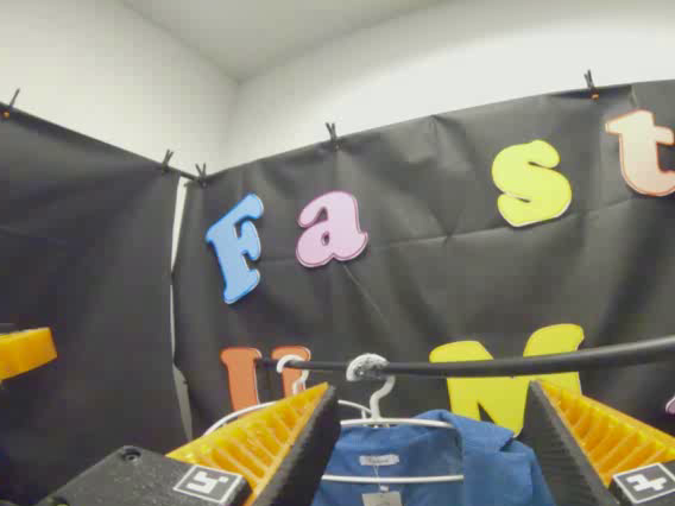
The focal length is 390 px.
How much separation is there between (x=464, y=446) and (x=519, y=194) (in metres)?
0.72

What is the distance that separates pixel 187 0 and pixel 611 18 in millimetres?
2616

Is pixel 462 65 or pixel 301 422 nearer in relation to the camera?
pixel 301 422

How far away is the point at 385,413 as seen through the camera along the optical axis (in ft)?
2.77

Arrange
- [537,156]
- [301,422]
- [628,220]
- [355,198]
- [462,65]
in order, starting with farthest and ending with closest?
[462,65], [355,198], [537,156], [628,220], [301,422]

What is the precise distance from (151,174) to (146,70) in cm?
145.5

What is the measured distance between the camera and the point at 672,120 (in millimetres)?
701

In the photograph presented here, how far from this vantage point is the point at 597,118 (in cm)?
81.3

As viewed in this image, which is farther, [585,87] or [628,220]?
[585,87]

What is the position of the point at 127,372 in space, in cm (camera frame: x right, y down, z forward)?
(-56.3, 34.3, 83.9)

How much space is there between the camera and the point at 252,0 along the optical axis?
75.71 inches

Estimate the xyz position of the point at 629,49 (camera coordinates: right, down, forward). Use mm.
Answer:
(1401, -1198, 1247)

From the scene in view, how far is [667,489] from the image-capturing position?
0.05 meters

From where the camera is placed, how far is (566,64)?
1.42 m

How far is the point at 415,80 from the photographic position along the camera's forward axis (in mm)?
1850

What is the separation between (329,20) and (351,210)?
199.5 centimetres

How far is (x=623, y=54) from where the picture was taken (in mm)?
1259
